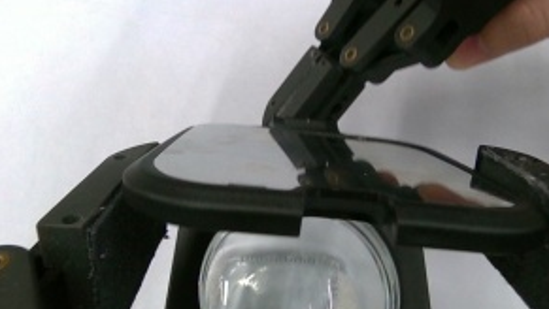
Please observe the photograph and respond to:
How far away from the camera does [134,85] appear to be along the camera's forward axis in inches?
9.85

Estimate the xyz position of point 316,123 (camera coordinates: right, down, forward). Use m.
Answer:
(0.017, -0.012, 0.164)

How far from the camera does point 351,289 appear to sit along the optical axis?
10.9cm

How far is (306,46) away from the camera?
0.271 metres

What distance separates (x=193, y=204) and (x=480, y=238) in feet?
0.151

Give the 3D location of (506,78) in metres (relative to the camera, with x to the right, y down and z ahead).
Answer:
(0.149, -0.049, 0.262)

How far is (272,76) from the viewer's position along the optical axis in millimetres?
257

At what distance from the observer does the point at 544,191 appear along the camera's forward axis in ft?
0.247

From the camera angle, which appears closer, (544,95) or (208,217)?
(208,217)

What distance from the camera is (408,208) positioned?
0.213ft

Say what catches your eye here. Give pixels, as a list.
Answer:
- glossy black lid (329, 170)
- clear container (299, 308)

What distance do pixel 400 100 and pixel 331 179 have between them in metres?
0.195

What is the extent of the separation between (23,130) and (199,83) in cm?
10.3

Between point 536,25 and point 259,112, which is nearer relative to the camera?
point 536,25

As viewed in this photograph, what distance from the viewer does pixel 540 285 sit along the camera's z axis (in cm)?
7.6

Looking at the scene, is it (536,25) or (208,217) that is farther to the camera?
(536,25)

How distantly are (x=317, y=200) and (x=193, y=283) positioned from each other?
0.190 ft

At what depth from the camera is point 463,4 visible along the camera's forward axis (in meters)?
0.124
